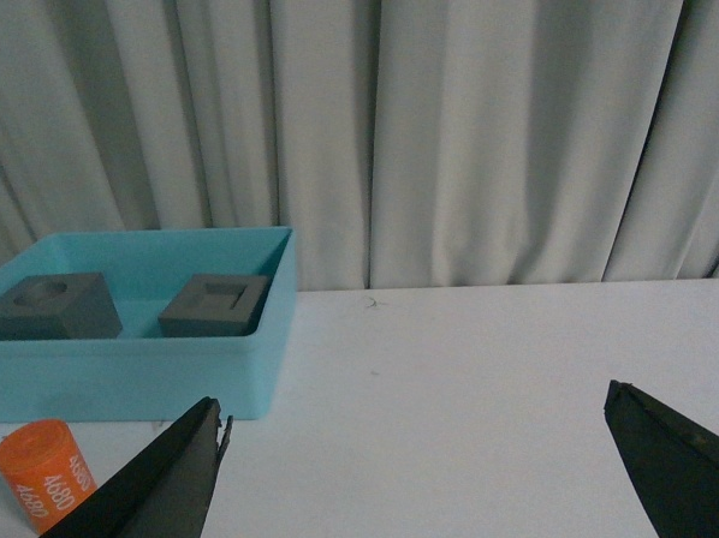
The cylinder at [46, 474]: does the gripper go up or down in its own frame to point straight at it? down
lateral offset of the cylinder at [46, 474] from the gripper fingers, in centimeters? left: 21.9
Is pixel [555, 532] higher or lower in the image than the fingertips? lower
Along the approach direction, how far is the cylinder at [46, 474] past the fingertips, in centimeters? 14.1
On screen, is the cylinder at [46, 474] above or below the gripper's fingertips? below
